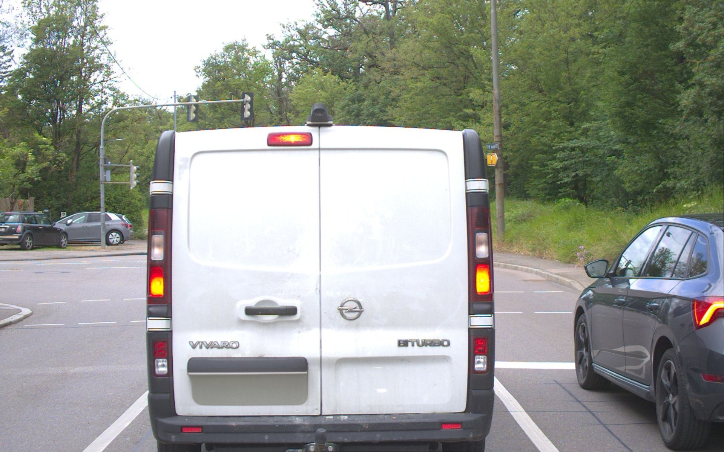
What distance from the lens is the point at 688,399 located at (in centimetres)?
780

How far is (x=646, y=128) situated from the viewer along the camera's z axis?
3517 centimetres

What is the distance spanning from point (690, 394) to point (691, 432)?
0.30 m

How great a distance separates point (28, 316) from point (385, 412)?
41.7 ft

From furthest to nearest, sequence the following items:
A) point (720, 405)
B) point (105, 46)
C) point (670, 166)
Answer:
point (105, 46)
point (670, 166)
point (720, 405)

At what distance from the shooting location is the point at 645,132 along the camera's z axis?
3562 cm

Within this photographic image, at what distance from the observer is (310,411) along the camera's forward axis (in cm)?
652

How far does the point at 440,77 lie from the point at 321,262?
209 feet

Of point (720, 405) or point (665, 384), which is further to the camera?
point (665, 384)

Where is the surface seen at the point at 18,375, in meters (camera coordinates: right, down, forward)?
(-3.17, 1.42, 11.99)

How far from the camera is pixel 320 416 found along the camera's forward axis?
21.4 feet

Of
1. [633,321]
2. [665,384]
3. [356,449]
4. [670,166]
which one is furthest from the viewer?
[670,166]

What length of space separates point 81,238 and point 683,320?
43874 mm

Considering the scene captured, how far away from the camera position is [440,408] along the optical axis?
6599mm

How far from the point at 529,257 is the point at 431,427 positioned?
87.8 ft

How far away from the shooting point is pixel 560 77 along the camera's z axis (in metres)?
44.1

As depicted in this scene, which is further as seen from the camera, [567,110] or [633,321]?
[567,110]

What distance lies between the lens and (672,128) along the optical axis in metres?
35.6

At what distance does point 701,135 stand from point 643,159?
11.1 meters

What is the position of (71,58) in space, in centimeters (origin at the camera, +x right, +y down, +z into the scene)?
(-1521, -859, 6831)

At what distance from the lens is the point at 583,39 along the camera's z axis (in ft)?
143

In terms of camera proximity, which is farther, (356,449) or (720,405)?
(720,405)

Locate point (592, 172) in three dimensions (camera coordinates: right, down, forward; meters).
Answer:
(7.51, -1.57, 41.63)
